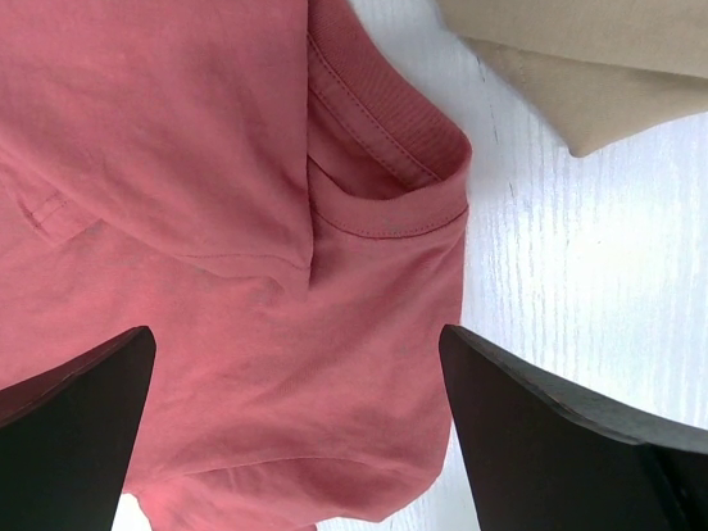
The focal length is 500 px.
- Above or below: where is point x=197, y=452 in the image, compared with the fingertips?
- Below.
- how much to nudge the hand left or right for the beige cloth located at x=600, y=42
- Right by 9.5 centimetres.
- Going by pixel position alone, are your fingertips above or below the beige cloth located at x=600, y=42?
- Below.
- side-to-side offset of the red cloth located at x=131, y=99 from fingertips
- Left by 6.7 centimetres.
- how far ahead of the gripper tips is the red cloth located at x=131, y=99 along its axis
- 10.5 centimetres.
